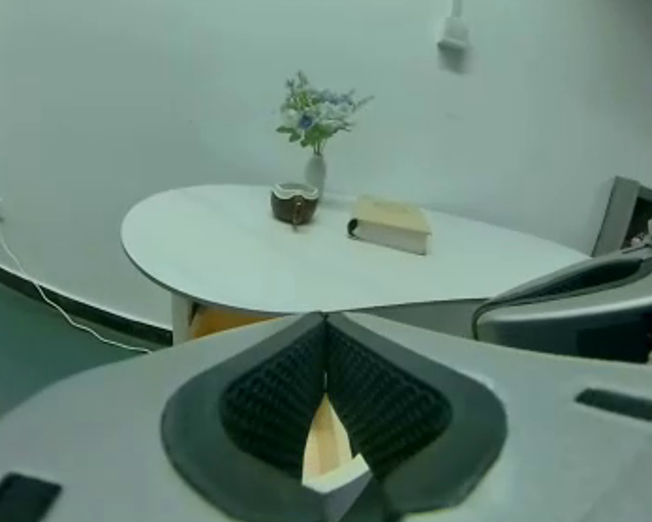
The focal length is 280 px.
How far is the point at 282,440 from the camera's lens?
0.317ft

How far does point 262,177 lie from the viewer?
0.84m

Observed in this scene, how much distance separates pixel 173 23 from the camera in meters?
0.60

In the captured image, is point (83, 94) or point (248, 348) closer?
point (248, 348)

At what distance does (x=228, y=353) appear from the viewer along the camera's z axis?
3.35 inches

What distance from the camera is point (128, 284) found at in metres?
1.00

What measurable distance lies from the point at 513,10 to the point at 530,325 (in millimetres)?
1166

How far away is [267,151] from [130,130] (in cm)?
47.3

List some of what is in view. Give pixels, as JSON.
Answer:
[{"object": "drawer", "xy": [224, 318]}]

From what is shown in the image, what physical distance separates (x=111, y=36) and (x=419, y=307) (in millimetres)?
1149

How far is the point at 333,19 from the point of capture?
0.64m

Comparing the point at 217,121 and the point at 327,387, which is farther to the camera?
the point at 217,121

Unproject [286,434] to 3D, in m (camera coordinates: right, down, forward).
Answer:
(-0.013, 0.062, 0.099)

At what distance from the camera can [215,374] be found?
74 mm

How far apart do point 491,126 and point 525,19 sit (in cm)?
43.9

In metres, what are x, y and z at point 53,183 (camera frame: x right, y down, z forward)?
(-1.033, -0.222, 0.796)

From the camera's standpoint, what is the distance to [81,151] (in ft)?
2.48
